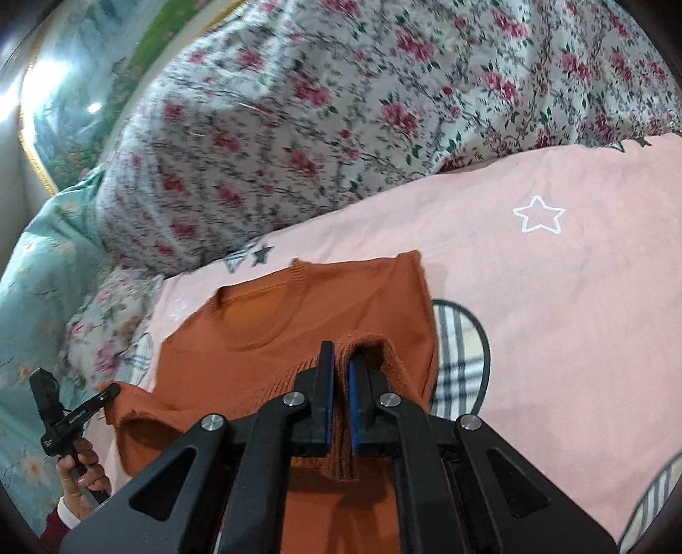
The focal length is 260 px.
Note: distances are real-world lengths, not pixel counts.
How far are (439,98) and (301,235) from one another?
0.271 m

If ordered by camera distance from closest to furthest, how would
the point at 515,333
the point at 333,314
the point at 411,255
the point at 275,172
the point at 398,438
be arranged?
the point at 398,438 → the point at 515,333 → the point at 411,255 → the point at 333,314 → the point at 275,172

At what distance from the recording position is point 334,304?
27.6 cm

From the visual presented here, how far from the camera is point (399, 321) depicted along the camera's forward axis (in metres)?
0.212

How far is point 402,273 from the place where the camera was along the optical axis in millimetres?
221

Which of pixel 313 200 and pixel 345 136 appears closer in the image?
pixel 345 136

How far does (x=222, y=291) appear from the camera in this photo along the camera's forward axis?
38.8cm

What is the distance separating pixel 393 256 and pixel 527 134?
25.2 centimetres

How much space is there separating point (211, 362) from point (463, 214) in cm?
37.5

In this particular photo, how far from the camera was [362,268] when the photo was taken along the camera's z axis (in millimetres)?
280

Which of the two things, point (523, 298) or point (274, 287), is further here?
point (274, 287)

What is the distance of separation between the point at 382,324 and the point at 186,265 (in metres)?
0.517

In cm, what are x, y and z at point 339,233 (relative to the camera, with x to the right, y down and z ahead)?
(0.4, -6.1, 34.2)

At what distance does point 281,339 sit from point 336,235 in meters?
0.152

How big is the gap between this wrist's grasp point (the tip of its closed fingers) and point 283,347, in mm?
169

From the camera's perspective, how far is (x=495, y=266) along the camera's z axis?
20.2 cm

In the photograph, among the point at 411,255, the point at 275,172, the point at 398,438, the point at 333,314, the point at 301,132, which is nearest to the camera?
the point at 398,438

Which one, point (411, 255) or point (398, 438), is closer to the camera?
point (398, 438)

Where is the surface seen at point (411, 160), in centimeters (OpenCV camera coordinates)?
(9.9, -15.7, 30.9)

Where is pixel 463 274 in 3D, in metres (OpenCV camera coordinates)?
(0.115, -0.005, 0.217)

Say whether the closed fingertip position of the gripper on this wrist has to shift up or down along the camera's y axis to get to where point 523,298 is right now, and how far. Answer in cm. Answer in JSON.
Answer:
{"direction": "up", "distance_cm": 2.2}

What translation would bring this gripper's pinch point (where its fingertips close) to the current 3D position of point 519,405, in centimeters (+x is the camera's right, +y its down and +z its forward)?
(12.3, 4.9, 0.2)

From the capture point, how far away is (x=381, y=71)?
242 millimetres

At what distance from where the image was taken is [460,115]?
0.829ft

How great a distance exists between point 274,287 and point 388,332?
182mm

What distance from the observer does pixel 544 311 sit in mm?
154

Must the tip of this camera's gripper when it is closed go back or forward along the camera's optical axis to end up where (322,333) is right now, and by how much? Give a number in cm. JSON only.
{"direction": "forward", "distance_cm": 13.4}
